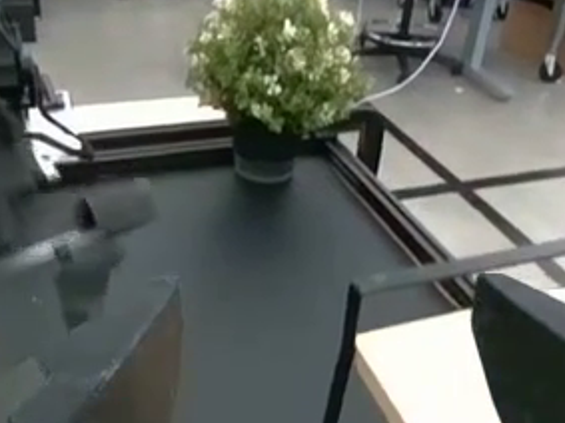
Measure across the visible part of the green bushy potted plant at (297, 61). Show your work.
Real size ≈ 15.1 cm
Opposite edges: (217, 107), (354, 30)
Size in pixels = √((354 - 217)² + (107 - 30)²) = 157 px
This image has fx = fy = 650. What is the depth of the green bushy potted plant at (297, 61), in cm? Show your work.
Distance from the camera = focal length · real size / size in pixels = 650 · 15.1 / 157 = 62.5 cm
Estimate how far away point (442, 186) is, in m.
2.444
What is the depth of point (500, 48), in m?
3.848
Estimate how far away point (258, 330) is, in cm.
51.6
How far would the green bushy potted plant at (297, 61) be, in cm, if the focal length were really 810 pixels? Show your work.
Distance from the camera = focal length · real size / size in pixels = 810 · 15.1 / 157 = 77.9 cm
